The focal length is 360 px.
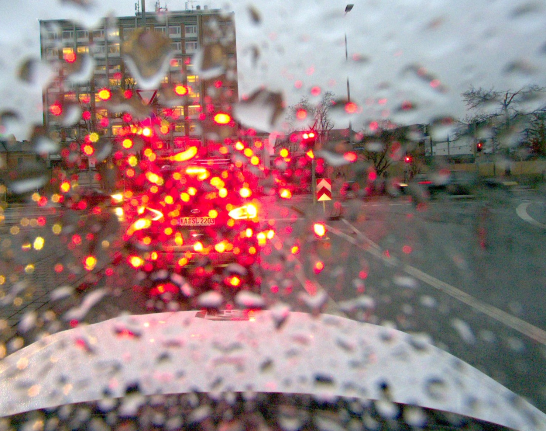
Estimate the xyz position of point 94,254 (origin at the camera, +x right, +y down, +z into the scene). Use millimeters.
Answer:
(-3376, 744, 6432)

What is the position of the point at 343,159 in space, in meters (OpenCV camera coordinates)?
(2.88, -2.40, 15.72)

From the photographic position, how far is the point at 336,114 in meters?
12.4

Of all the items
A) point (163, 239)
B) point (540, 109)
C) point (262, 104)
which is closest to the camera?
point (163, 239)

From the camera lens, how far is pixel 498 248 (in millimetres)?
7911

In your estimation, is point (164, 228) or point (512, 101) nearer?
point (164, 228)

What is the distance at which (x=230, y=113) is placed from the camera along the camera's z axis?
76050 millimetres

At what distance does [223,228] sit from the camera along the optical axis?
4812mm

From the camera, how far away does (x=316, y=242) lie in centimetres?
1285

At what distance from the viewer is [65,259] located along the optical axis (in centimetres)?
603

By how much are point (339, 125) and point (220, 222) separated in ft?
38.9

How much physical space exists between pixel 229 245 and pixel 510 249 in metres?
5.88

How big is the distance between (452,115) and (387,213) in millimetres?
43704

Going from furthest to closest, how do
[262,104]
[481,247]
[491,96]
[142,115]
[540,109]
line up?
[491,96] > [540,109] > [262,104] > [142,115] > [481,247]

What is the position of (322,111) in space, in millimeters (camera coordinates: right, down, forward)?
(2045, -4425, 15490)

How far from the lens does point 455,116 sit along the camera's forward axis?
4992cm

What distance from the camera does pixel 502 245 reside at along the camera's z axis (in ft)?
27.0

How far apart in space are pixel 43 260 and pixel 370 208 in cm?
992

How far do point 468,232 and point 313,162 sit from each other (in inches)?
199

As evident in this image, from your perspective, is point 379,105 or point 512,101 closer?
point 379,105

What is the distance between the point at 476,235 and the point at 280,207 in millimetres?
5875

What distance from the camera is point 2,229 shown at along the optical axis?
301 inches

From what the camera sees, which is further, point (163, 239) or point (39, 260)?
point (39, 260)
